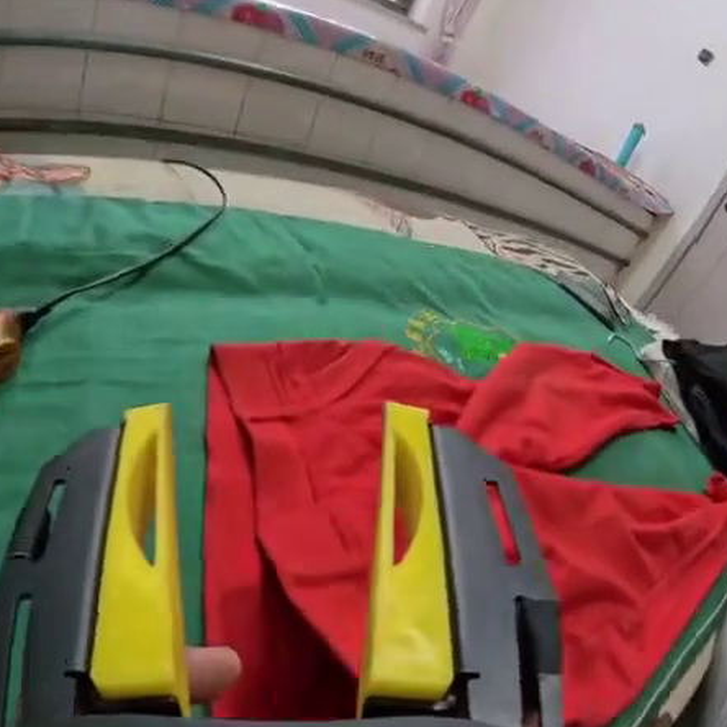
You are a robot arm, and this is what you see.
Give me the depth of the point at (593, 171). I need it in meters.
1.977 m
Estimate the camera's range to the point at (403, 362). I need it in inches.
19.3 in
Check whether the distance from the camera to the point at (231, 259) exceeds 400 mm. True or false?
true
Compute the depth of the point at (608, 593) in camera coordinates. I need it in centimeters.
37.4 cm
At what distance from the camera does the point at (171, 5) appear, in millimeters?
907 mm
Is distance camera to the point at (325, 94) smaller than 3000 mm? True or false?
true
